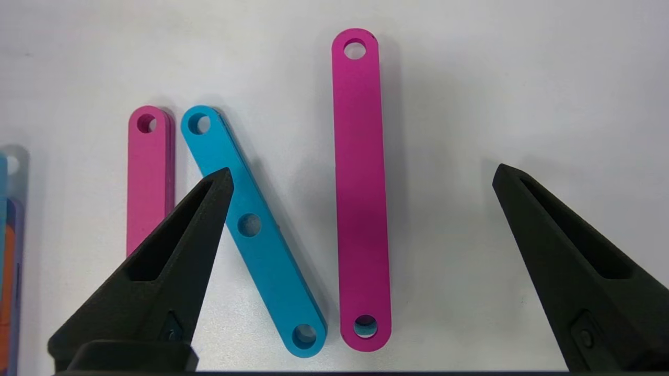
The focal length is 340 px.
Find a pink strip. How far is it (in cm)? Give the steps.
Location: (361, 208)
Opposite edges: (356, 28), (366, 351)
Size in the image = √((366 - 356)² + (351 - 28)²) = 323 px
Physical size ≈ 13.2 cm
Distance from the camera = focal length × physical size / size in the image = 340 × 13.2 / 323 = 13.9 cm
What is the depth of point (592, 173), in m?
0.141
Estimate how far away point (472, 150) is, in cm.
14.7
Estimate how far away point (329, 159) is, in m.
0.151
